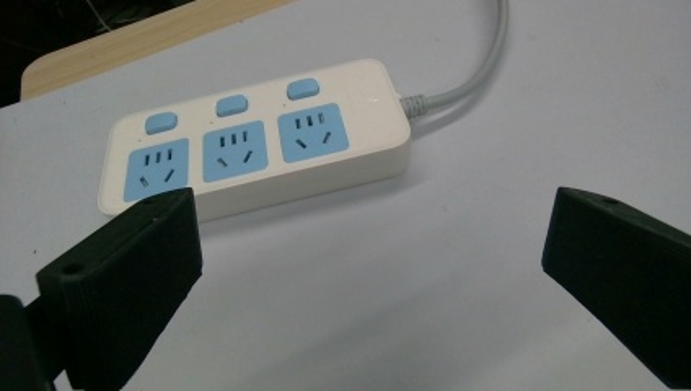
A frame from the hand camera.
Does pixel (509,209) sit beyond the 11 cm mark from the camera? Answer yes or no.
yes
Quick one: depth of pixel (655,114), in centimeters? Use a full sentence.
Pixel (655,114) sits 20.3 cm from the camera.
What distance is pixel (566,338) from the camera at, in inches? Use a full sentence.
From where the picture was taken, pixel (566,338) is about 5.9 in away.
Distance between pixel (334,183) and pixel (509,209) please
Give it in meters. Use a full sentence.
In the real scene, pixel (334,183) and pixel (509,209) are separated by 0.092 m, point to point.
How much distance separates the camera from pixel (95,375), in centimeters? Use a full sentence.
The depth of pixel (95,375) is 5.8 cm.
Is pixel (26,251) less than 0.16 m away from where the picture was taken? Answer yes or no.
no
